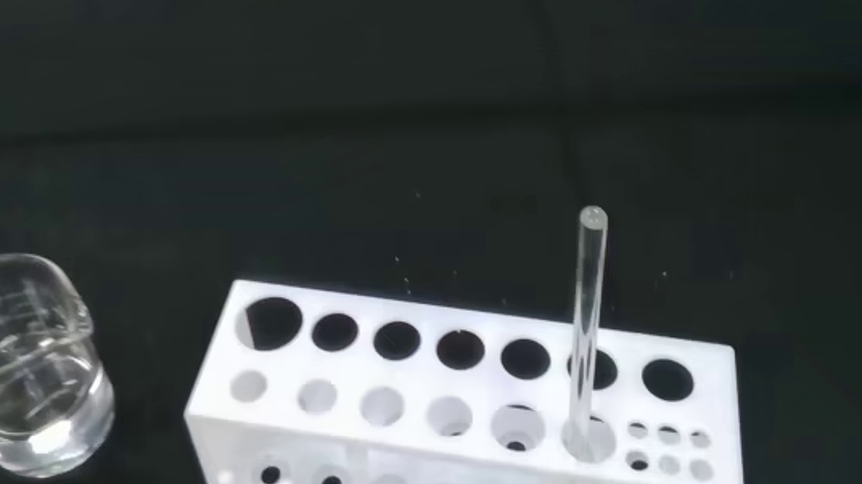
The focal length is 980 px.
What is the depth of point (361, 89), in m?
0.689
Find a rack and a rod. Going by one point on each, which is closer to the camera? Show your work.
Rack: at (467, 391), depth: about 41.8 cm
Rod: at (586, 320), depth: about 31.7 cm
Compare the depths: 31.7 < 41.8
Closer: rod
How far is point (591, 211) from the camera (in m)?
0.283
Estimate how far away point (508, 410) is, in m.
0.416
